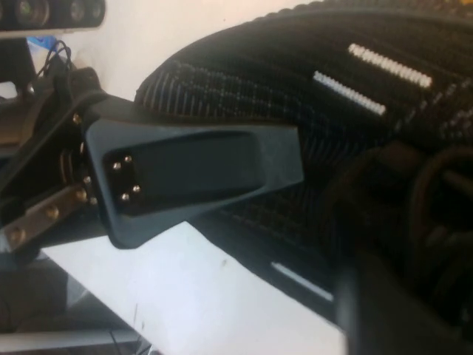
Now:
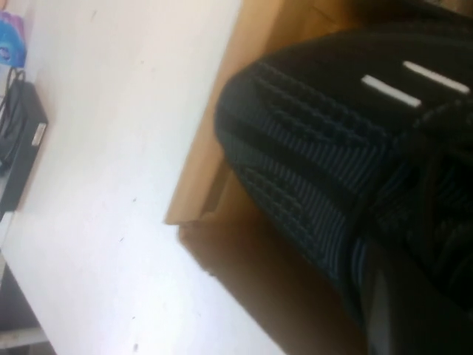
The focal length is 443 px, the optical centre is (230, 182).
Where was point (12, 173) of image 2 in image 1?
hidden
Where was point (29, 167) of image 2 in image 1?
hidden
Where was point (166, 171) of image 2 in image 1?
hidden
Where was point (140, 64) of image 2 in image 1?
[233, 15]
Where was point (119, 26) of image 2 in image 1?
out of view
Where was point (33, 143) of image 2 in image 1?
hidden
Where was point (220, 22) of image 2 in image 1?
out of view
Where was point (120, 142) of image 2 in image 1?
hidden
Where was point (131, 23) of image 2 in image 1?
out of view
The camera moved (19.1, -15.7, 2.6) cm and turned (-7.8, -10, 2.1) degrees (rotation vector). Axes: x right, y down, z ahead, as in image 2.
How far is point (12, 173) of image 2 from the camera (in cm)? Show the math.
Same point in image 1: hidden, so can't triangulate
Estimated depth ≈ 69.3 cm
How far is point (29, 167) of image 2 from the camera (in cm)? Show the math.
Same point in image 1: hidden, so can't triangulate
Estimated depth ≈ 70.2 cm
